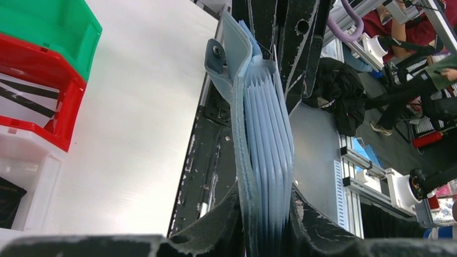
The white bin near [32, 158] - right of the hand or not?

No.

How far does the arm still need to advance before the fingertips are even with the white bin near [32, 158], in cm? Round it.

About 14 centimetres along the axis.

